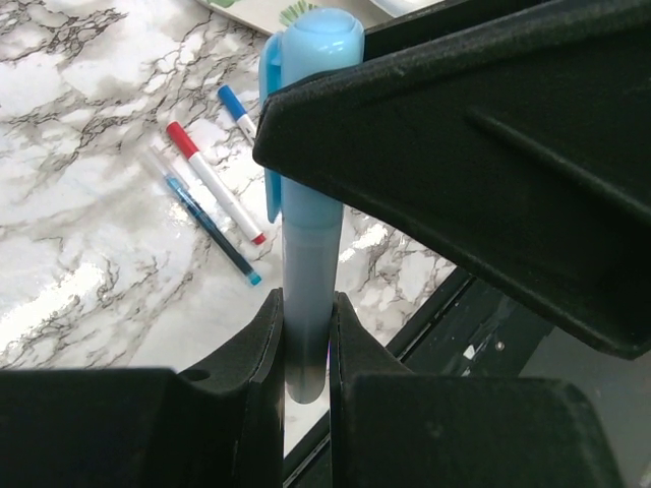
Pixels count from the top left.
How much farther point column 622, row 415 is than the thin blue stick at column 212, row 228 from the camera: 8 inches.
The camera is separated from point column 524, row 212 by 3 inches.
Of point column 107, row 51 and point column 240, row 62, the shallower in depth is point column 107, row 51.
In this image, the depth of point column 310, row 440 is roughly 14 inches.
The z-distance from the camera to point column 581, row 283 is 3 inches.
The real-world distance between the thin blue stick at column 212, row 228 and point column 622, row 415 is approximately 24 inches.
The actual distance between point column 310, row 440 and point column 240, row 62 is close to 14 inches.
